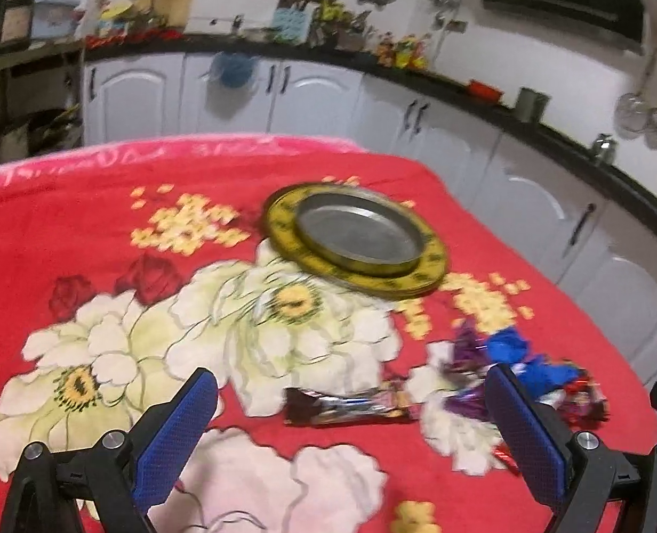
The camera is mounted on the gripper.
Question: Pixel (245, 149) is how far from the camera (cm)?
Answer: The camera is 51.5 centimeters from pixel (245, 149).

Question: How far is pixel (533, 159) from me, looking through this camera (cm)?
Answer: The depth is 76.8 centimeters.

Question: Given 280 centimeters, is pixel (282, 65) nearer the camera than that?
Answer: Yes.

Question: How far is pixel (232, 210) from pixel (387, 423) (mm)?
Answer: 242 millimeters

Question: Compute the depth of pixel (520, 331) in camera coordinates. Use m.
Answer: Somewhere near 0.280 meters.

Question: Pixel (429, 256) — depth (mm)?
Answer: Its depth is about 336 millimeters.

